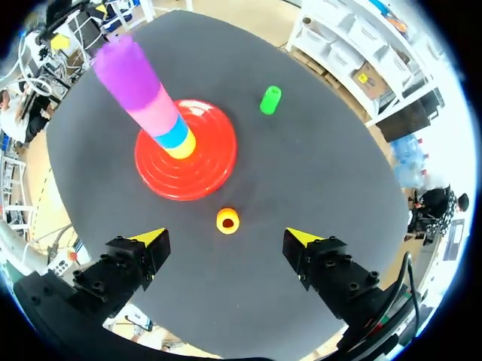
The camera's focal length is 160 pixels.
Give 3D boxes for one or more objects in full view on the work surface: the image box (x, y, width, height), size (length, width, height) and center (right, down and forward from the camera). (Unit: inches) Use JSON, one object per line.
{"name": "orange ring", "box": [216, 208, 23, 27], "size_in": [1.2, 1.0, 2.1], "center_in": [-0.7, 2.1, 8.5]}
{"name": "green cylinder", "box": [260, 86, 22, 29], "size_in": [1.1, 1.0, 2.0], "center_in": [2.0, -5.2, 9.5]}

